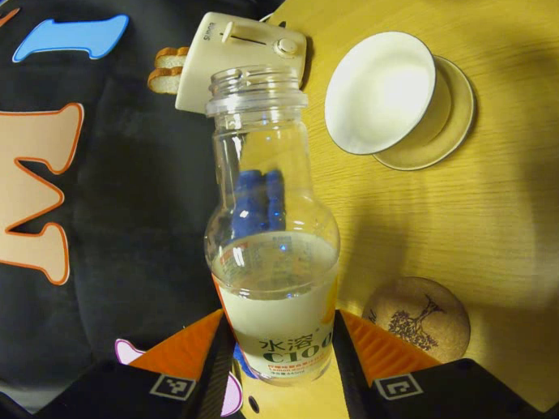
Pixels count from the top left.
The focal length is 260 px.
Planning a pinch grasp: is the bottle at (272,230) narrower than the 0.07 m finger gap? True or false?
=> true
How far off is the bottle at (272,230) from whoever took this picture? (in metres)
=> 0.089
